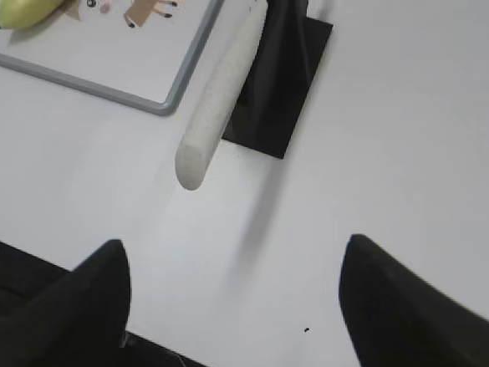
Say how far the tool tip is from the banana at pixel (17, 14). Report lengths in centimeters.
It measures 41 cm.
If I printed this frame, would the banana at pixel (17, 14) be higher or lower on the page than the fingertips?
The banana at pixel (17, 14) is higher in the frame.
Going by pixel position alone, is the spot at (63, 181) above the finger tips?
Yes.
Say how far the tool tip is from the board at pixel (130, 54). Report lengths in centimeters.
It measures 35 cm.
